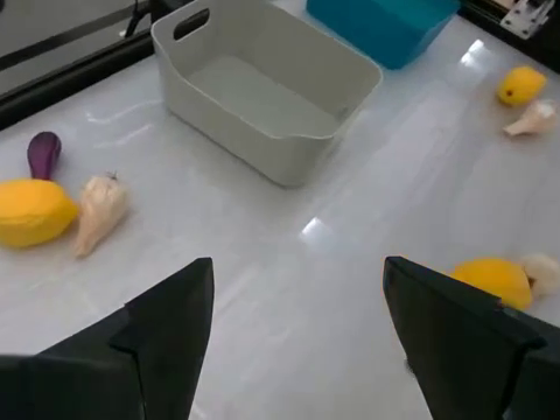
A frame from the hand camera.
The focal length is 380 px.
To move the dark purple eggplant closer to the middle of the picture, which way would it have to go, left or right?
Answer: right
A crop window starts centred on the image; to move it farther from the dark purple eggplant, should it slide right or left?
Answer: right
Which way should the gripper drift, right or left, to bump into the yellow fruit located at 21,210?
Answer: left
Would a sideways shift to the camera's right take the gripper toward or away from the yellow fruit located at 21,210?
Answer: away from
